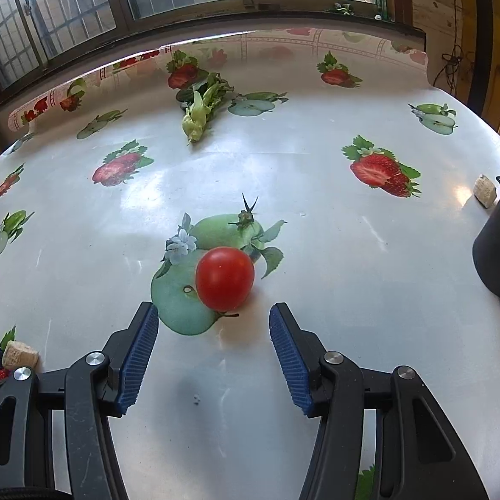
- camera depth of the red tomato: 0.13 m
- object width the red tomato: 0.03 m
